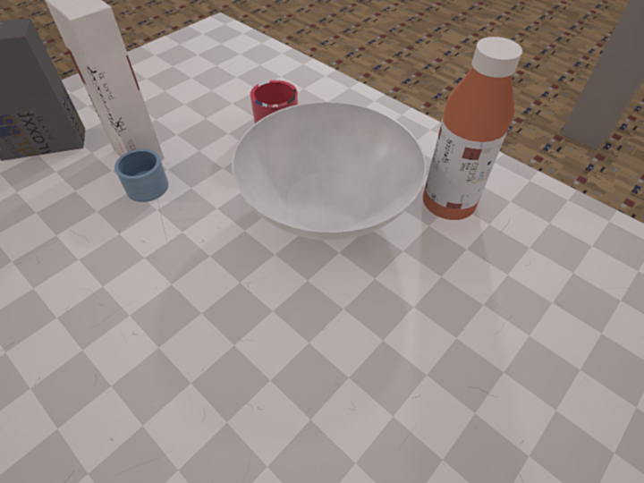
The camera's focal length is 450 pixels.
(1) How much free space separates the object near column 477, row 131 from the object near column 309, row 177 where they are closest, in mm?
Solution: 10
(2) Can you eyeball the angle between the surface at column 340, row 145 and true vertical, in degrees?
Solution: 45
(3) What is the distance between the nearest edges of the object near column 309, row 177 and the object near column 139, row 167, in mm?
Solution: 80
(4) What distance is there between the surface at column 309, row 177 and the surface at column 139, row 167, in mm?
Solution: 164
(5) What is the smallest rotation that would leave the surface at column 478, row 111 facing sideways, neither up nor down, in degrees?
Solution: 22
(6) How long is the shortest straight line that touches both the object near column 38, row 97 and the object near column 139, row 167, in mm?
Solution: 77
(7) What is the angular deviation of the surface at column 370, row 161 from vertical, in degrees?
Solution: 47
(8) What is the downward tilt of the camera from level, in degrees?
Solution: 51
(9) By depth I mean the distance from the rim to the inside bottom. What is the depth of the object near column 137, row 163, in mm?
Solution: 24
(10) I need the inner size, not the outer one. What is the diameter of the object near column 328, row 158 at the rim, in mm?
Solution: 157
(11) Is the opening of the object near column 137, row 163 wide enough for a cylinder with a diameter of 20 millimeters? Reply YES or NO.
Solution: YES.
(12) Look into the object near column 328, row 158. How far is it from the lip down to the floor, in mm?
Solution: 50
